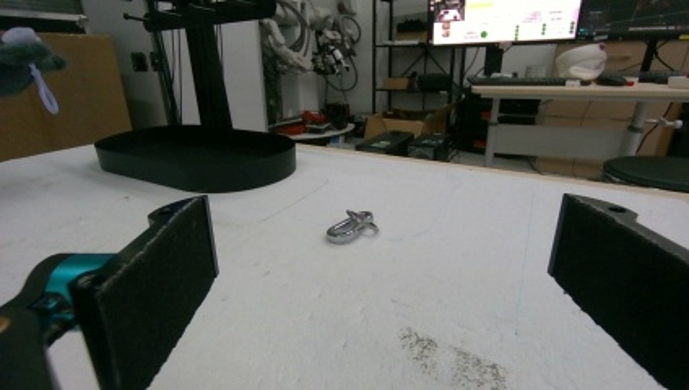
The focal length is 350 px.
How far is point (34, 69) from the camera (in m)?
0.332
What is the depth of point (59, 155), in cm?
53.0
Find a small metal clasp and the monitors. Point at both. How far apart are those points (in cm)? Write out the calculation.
Small metal clasp: at (353, 225), depth ~ 28.1 cm
Monitors: at (506, 18), depth ~ 148.3 cm
Gap in the image plane ~ 102.3 cm
Depth gap = 148.3 - 28.1 = 120.2 cm
Distance = sqrt(gap in the image plane**2 + depth gap**2) = sqrt(102.3**2 + 120.2**2) = 157.8 cm
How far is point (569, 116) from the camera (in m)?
1.977
